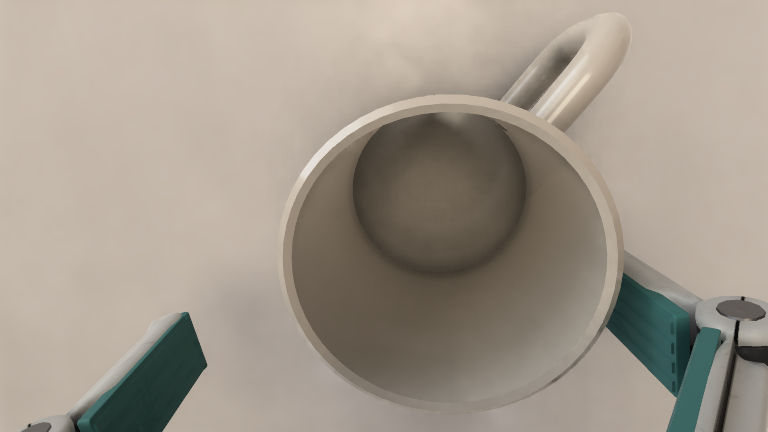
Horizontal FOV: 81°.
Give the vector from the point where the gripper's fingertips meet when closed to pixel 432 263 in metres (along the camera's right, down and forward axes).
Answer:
(0.024, -0.011, 0.043)

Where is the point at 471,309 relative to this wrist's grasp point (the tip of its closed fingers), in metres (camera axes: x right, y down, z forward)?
(0.035, 0.003, 0.006)

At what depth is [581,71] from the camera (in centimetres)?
11.1

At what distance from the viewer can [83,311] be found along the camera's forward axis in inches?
9.73

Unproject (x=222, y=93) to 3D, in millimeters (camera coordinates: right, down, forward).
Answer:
(-74, -56, 206)

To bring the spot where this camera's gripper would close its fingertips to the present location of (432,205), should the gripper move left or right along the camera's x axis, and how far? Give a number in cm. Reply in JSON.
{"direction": "right", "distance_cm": 2.3}

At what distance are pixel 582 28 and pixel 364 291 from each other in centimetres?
11.4

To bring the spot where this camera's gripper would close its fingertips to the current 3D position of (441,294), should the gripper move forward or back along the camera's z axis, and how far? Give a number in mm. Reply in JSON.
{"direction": "forward", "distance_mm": 23}

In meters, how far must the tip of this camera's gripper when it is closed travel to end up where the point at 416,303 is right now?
0.020

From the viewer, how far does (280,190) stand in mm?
216

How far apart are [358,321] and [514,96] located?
0.101 meters

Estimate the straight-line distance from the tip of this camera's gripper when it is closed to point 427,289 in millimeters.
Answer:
34

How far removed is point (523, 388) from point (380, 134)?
119 millimetres

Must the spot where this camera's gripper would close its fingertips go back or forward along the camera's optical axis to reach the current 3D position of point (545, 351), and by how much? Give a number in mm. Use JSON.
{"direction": "back", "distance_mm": 40}

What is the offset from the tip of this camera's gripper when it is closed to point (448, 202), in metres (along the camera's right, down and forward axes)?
(0.030, -0.039, 0.034)

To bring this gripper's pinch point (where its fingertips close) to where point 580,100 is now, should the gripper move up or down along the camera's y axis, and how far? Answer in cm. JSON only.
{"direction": "up", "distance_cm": 6.2}

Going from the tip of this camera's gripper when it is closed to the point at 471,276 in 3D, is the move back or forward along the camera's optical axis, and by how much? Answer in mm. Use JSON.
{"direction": "forward", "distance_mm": 32}

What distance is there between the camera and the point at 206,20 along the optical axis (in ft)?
0.647

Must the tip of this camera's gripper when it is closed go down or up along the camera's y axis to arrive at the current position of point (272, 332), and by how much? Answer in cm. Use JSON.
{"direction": "down", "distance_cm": 2.9}

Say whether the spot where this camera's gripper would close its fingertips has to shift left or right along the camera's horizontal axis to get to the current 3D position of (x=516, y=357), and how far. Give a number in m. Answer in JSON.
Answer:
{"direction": "right", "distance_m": 0.041}
